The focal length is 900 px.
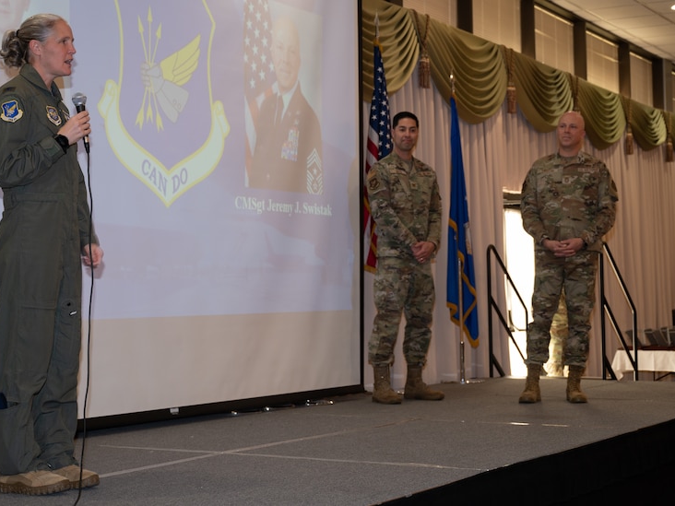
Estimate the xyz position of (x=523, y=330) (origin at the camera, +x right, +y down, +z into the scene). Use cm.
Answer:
(169, 70, 813)

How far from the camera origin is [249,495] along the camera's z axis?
2640mm

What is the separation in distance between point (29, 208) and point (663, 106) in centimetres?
1103

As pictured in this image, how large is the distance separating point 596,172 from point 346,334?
183 cm

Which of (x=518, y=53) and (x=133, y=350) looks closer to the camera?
(x=133, y=350)

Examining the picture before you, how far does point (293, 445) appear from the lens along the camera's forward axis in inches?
145

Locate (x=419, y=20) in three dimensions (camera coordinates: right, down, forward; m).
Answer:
(0.64, -1.81, 6.99)

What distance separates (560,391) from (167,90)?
2994 millimetres

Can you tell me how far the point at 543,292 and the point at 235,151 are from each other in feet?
6.10

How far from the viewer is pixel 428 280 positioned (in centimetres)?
526

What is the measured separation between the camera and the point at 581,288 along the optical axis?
485cm

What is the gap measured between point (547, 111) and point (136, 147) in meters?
5.49

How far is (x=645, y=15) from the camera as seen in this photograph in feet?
32.8

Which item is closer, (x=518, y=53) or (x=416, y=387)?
(x=416, y=387)

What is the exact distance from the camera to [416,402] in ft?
17.1

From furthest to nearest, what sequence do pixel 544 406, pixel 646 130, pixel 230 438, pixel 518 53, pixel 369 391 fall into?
pixel 646 130
pixel 518 53
pixel 369 391
pixel 544 406
pixel 230 438

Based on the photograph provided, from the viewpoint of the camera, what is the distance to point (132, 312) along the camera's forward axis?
4.32 metres

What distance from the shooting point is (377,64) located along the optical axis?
20.6 ft

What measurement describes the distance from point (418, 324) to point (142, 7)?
7.72ft

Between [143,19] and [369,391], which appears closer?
[143,19]

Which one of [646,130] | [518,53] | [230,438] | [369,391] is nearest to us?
[230,438]

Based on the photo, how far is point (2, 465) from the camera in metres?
2.67

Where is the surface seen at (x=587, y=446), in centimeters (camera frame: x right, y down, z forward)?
(96, 75, 344)
